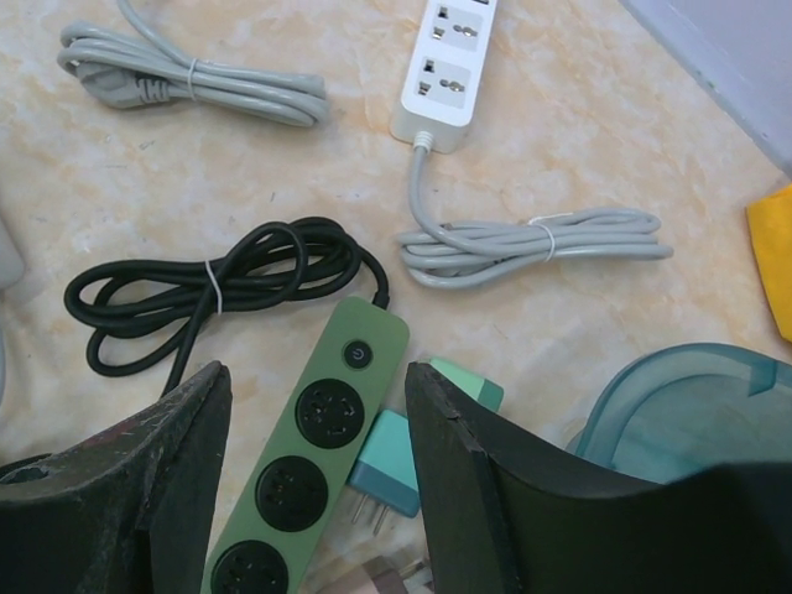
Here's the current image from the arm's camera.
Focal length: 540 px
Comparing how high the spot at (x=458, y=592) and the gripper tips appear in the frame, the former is lower.
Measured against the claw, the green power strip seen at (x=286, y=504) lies left.
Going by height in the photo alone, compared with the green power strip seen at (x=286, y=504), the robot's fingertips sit higher.
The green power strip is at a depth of 10.5 in.
